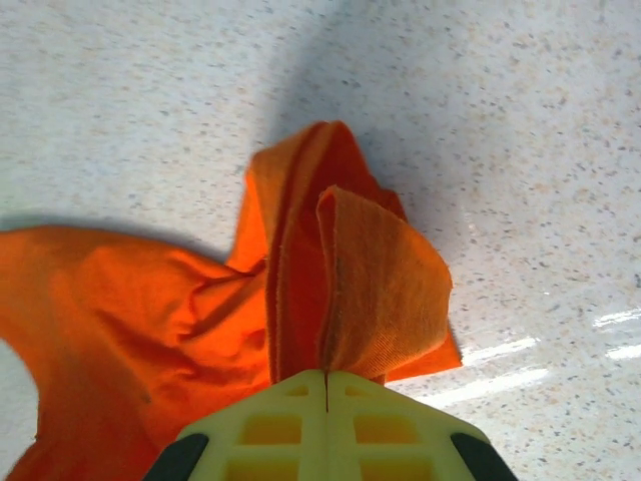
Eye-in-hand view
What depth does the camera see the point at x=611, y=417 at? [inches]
Roughly 9.2 inches.

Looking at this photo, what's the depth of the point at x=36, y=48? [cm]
Looks like 32.5 centimetres.

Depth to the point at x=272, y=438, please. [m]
The camera is 0.072 metres from the point at x=272, y=438.

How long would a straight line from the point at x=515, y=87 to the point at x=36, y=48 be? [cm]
Somewhere around 37.1 centimetres.

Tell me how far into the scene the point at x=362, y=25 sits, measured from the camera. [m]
I'd say 0.231 metres.

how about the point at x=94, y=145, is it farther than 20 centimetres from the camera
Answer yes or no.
Yes.

